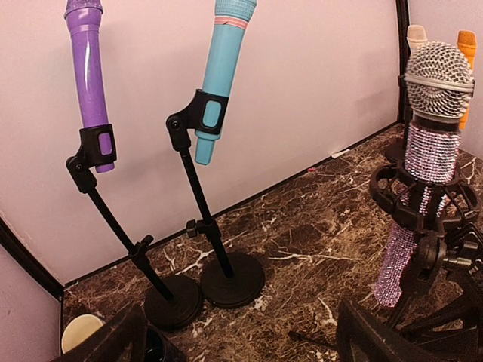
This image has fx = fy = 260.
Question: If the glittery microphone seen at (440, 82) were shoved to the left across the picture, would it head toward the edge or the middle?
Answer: the middle

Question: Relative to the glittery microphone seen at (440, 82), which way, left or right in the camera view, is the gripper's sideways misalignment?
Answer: left

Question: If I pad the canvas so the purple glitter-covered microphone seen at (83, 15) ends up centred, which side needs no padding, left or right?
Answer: right

